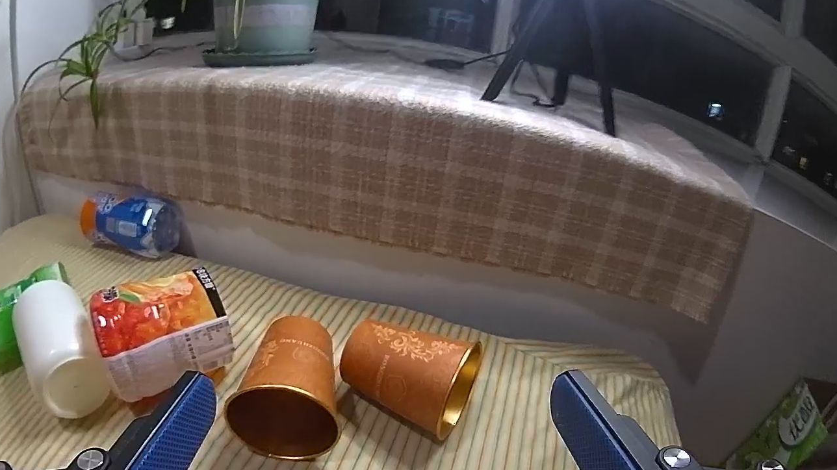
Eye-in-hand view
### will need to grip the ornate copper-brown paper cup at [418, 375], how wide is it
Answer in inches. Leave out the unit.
2.3

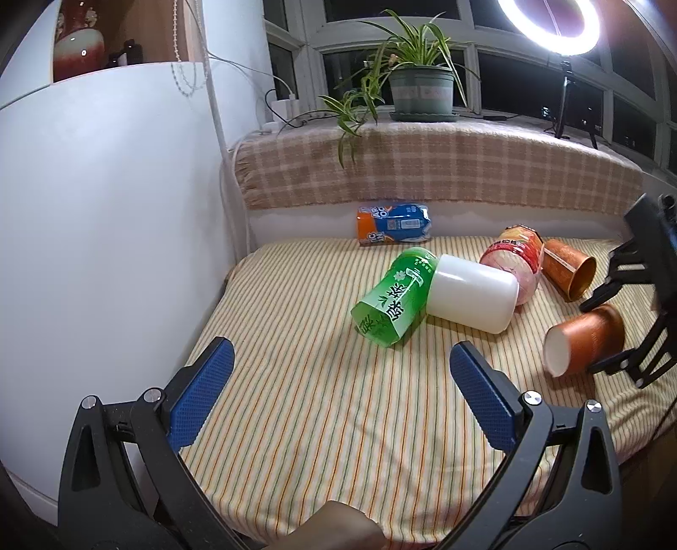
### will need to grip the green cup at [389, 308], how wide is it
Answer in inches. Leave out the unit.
2.1

